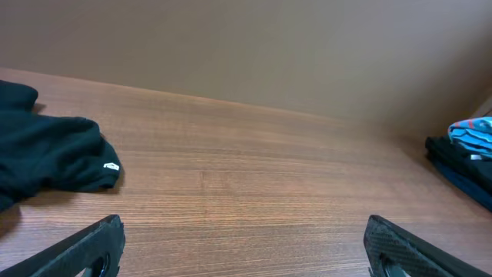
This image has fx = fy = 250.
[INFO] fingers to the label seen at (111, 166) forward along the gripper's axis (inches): 7.6
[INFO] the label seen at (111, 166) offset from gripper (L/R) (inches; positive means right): -6.7
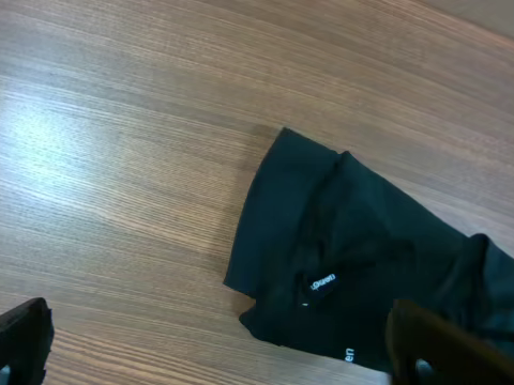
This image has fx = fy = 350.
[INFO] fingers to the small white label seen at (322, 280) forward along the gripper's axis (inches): 8.8
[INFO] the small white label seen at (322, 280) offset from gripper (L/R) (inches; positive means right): 4.2
